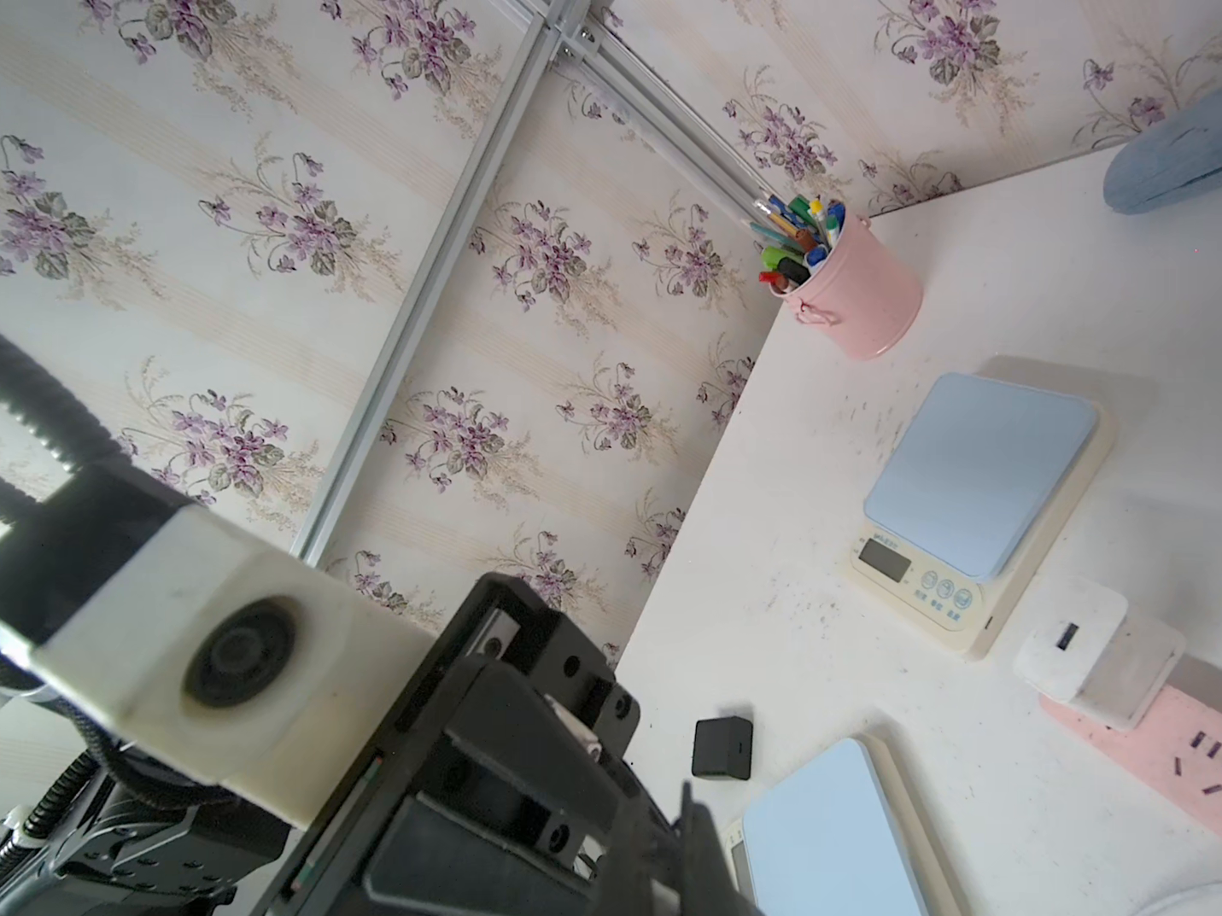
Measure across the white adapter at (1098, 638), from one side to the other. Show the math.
True size ≈ 5.2 cm
Edges: (1066, 704), (1121, 594)
Size in pixels = √((1121 - 1066)² + (704 - 594)²) = 123 px
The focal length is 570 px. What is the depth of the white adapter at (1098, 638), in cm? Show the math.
Distance from the camera = focal length · true size / size in pixels = 570 · 5.2 / 123 = 24.1 cm
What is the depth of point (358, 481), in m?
0.654
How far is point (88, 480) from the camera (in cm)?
9.6
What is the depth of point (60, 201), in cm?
51.0
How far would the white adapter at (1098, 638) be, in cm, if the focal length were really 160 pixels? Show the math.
Distance from the camera = focal length · true size / size in pixels = 160 · 5.2 / 123 = 6.8 cm
